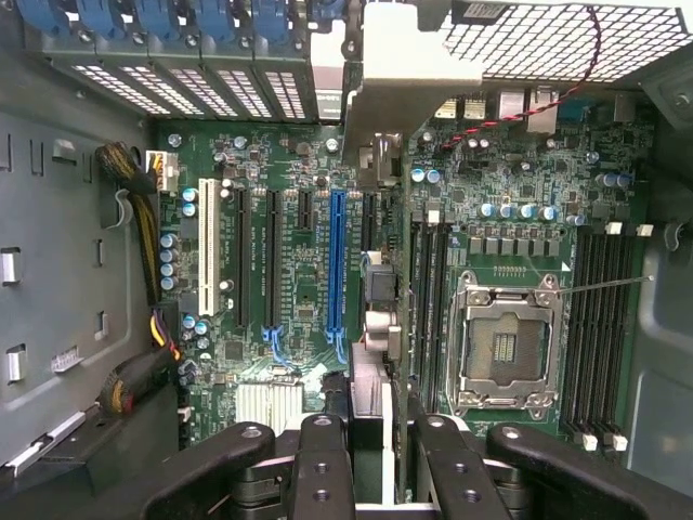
[request] Estimate depth: pixel (618, 436). Use cm. No need to be exact. Tell me briefly.
[reply] Along the camera's viewing axis, pixel (618, 436) is 28 centimeters out.
[request] Give me the depth of the green motherboard located at (280, 172). Use cm. No need to be exact. Tell me briefly.
[reply] The green motherboard located at (280, 172) has a depth from the camera of 27 centimeters.
[request] Tell me how far into the scene the bare CPU socket located at (504, 347) sits, measured from the camera. Use cm. No need to be exact. Tell me briefly.
[reply] The camera is separated from the bare CPU socket located at (504, 347) by 29 centimeters.
